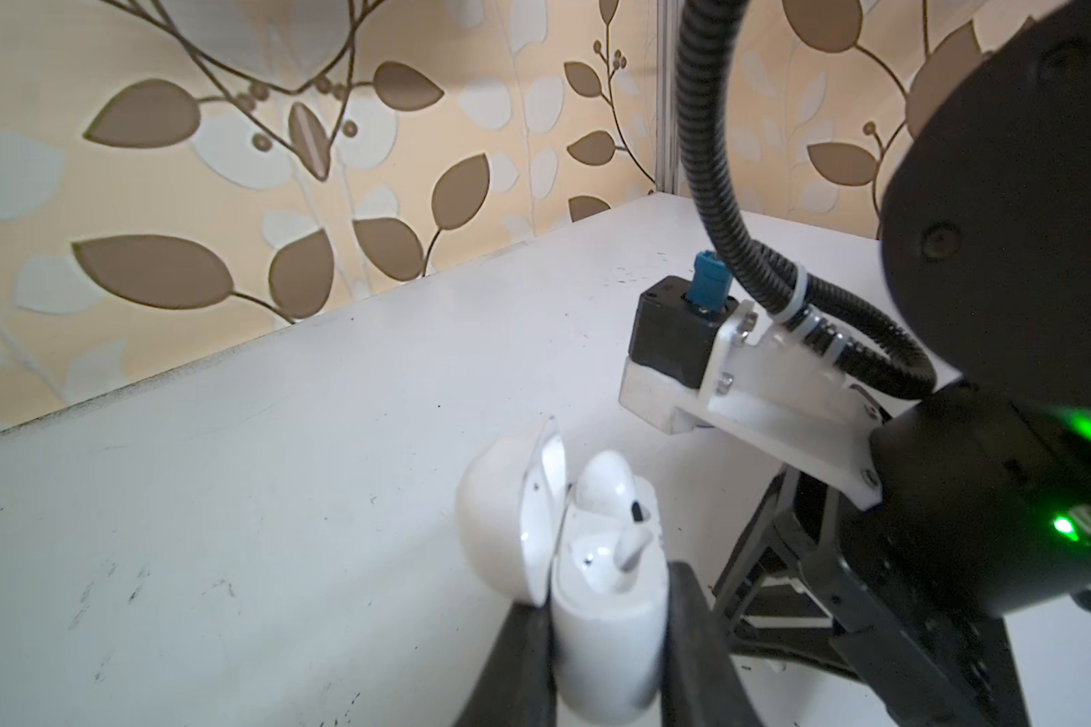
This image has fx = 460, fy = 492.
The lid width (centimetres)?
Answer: 2.0
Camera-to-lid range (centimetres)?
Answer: 8.2
